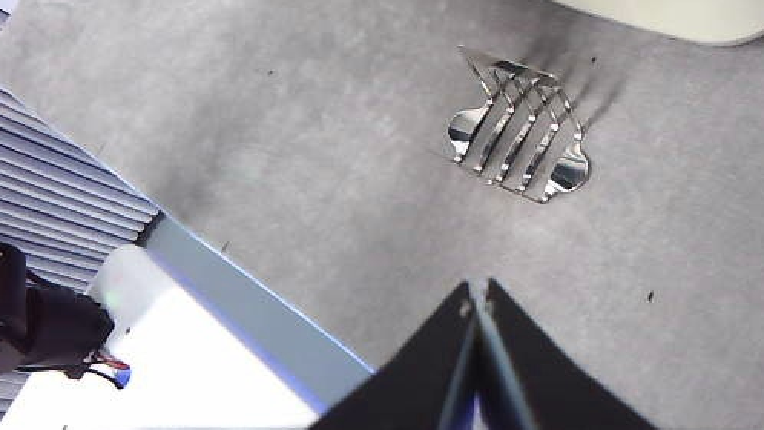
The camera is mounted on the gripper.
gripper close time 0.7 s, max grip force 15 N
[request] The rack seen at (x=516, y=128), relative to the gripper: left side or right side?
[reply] right
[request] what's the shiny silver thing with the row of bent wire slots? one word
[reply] Rack
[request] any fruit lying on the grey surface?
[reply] No, no fruit there
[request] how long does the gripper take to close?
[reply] The gripper takes 0.7 s to close.
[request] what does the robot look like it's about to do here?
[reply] Pick up the shiny metal item
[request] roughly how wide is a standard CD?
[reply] About 12 cm
